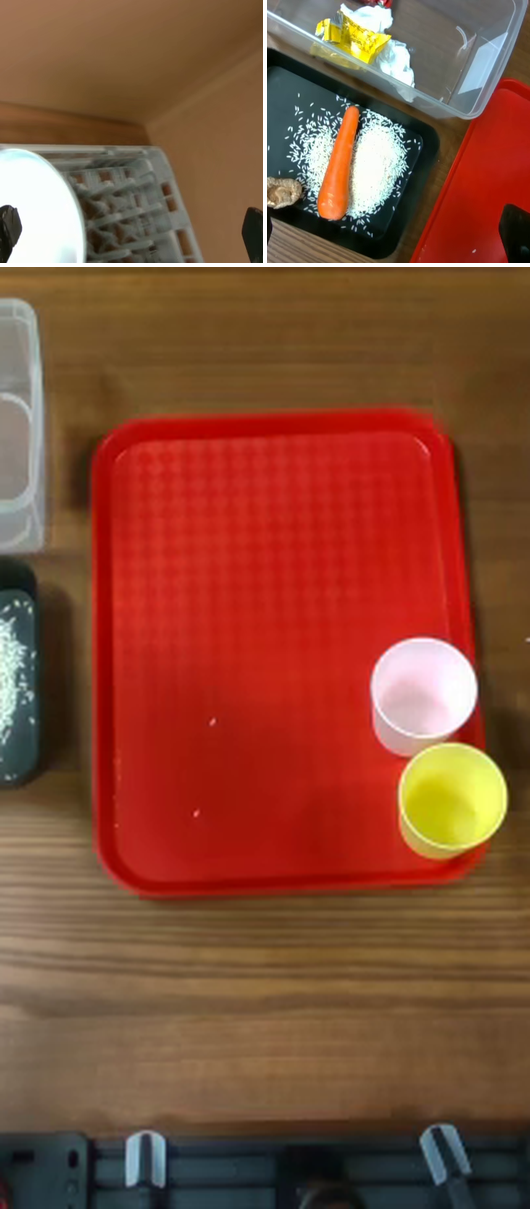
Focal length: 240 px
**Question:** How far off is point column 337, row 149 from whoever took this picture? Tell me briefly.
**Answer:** I'd estimate 309 millimeters.

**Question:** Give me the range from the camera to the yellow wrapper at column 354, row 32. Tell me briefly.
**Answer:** The depth is 294 millimeters.

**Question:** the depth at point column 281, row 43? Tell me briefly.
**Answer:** 328 millimeters, roughly.

